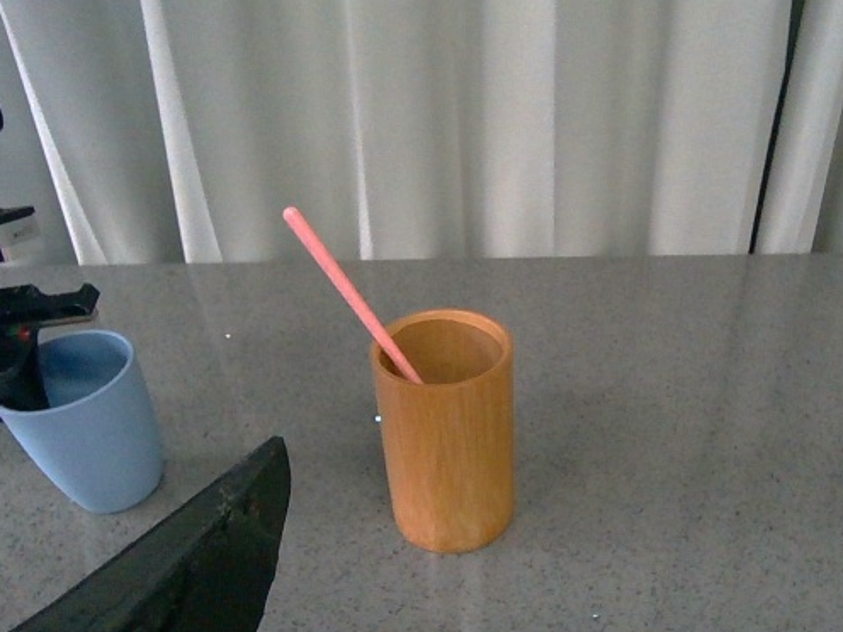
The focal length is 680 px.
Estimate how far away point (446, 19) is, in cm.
66.0
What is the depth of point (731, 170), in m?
0.73
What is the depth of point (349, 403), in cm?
53.8
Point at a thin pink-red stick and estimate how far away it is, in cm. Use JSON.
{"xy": [293, 216], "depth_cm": 32.9}
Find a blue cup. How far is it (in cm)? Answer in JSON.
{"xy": [97, 445], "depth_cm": 40.3}
